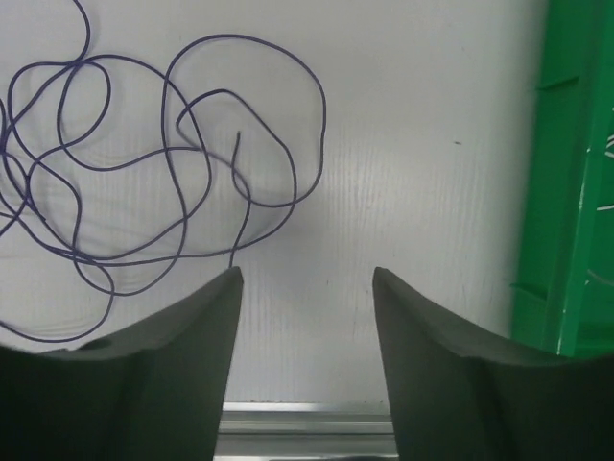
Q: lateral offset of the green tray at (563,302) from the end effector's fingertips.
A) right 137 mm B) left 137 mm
A)
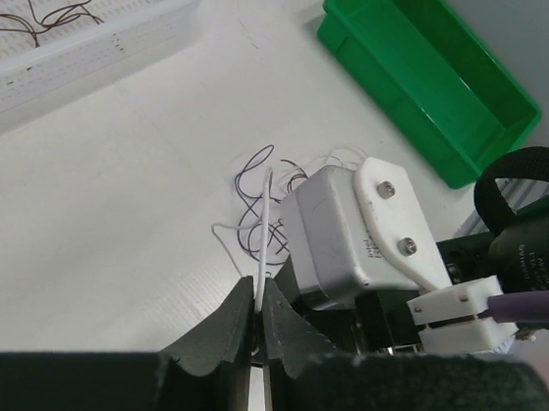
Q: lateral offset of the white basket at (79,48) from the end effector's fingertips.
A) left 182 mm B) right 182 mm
A)
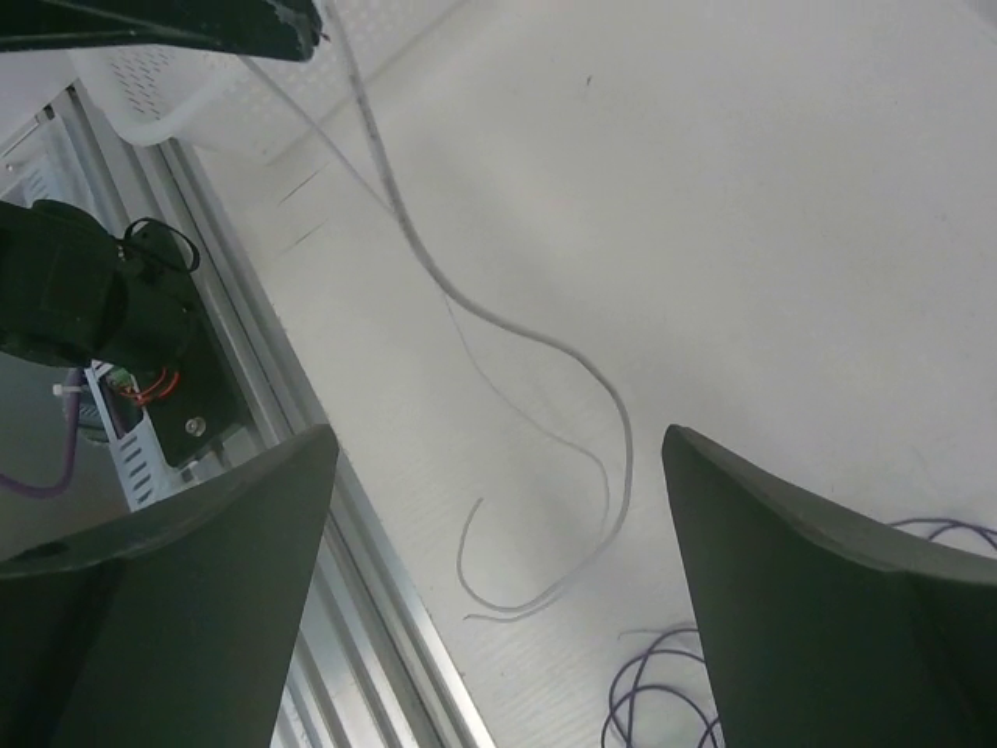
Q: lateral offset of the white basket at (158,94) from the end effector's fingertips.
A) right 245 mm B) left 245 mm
B)
